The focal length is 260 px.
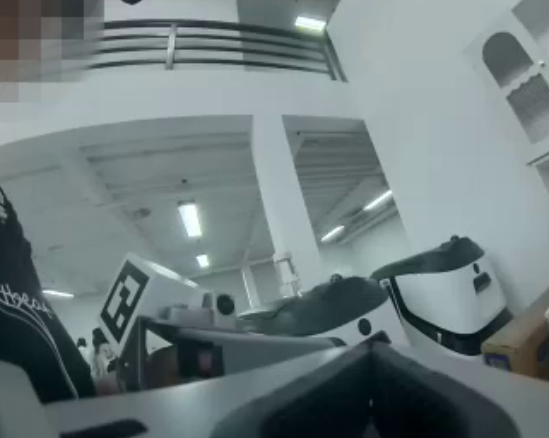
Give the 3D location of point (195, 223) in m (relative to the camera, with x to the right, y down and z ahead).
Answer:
(-0.982, 0.051, 3.382)

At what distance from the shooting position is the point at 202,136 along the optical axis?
2.365 meters

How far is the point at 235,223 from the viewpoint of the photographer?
14.271 ft

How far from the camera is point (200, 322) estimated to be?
7.60 inches

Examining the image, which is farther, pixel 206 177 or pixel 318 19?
pixel 318 19

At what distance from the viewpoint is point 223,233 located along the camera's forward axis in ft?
15.314

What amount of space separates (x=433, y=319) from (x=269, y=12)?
493.2 centimetres

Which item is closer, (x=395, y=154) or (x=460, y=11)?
(x=460, y=11)

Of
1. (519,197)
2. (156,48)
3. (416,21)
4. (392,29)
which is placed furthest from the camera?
(156,48)

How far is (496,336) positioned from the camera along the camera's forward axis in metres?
0.632

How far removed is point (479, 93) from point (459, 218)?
30.51 inches

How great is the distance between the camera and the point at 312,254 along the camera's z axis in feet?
5.232

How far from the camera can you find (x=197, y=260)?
17.660 feet

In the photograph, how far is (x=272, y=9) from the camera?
12.437 feet

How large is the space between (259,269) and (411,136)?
190.50 inches

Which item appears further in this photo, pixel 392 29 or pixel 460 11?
pixel 392 29

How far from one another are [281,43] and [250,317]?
2.725m

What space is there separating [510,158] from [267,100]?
1.728 m

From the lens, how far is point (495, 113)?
38.22 inches

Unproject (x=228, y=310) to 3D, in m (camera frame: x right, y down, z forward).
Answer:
(-0.041, 0.076, 0.220)

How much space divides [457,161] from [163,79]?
2.088m

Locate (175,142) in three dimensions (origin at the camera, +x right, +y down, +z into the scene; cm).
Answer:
(-90.8, -66.4, 237.7)

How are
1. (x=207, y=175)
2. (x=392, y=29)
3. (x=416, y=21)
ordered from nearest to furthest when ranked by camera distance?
1. (x=416, y=21)
2. (x=392, y=29)
3. (x=207, y=175)
